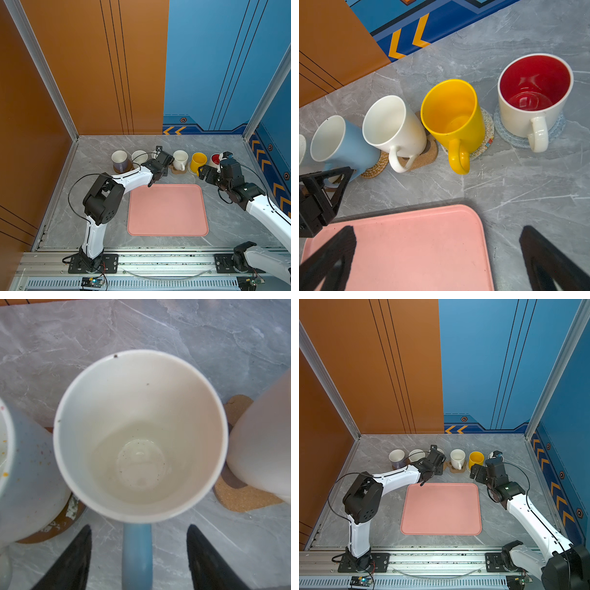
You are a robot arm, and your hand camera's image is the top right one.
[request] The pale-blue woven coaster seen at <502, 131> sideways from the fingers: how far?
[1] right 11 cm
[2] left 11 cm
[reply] 1
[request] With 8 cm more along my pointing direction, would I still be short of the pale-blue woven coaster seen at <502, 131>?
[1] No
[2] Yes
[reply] 2
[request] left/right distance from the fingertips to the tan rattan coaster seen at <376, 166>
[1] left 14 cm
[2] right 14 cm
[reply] 1
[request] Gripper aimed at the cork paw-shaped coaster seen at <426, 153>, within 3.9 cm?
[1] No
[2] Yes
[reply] 1
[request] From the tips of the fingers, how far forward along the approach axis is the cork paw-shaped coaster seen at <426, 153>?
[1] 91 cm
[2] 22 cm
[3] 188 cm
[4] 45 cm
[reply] 2
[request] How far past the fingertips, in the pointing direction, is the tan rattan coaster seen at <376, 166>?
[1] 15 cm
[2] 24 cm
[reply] 2
